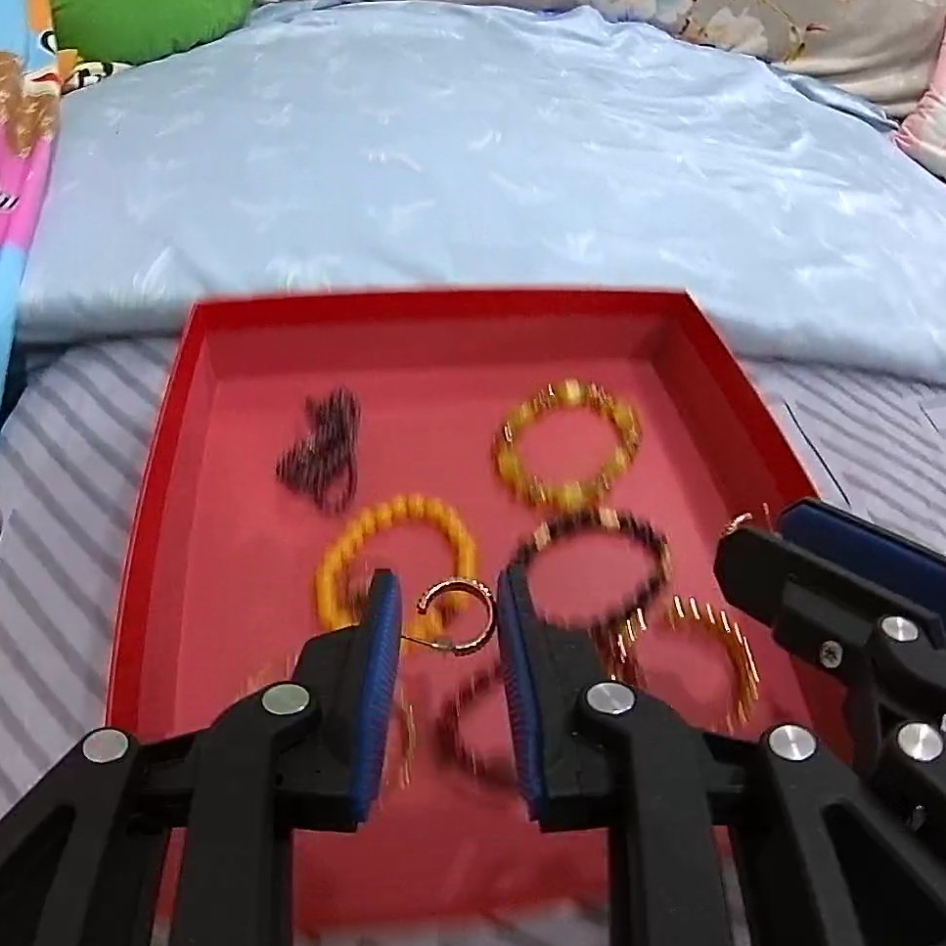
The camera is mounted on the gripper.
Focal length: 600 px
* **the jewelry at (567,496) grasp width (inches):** 2.3
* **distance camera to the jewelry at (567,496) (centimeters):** 24.5
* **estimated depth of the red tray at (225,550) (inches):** 8.7
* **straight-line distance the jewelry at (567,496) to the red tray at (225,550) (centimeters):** 14.0
